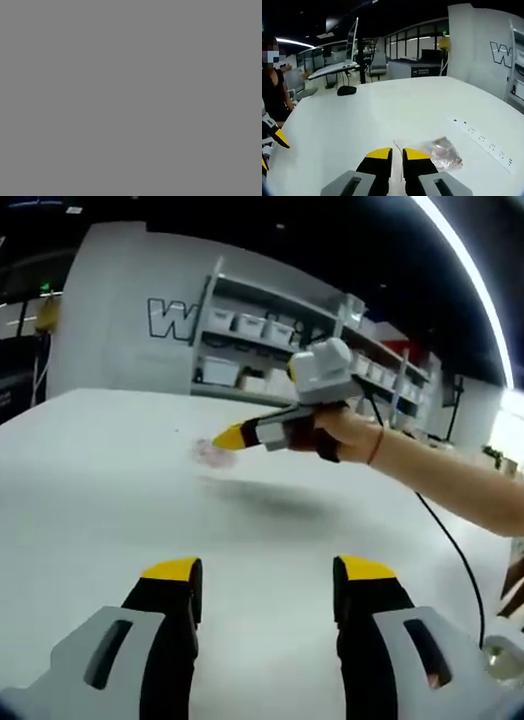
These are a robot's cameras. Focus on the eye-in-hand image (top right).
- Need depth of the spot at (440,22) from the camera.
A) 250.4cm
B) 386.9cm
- A) 250.4cm
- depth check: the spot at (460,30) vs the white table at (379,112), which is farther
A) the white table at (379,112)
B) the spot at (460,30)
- B) the spot at (460,30)
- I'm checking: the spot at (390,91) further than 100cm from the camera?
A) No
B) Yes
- A) No
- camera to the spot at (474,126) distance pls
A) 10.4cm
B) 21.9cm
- B) 21.9cm
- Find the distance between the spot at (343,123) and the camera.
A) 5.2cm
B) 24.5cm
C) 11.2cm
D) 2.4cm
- B) 24.5cm
